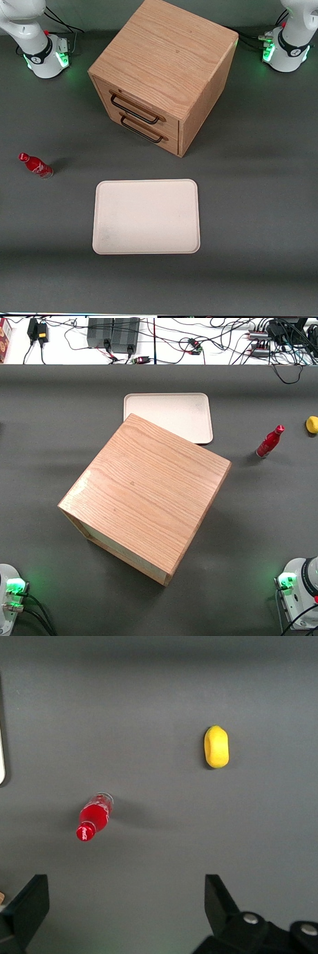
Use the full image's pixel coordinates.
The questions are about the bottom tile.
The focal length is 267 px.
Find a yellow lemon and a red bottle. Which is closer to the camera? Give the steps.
Yellow lemon: at (216, 747), depth ≈ 52.8 cm
Red bottle: at (93, 816), depth ≈ 45.7 cm
Comparison: 45.7 < 52.8
Answer: red bottle
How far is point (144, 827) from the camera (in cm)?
61.2
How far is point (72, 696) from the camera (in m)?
0.557
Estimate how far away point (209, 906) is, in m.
0.132
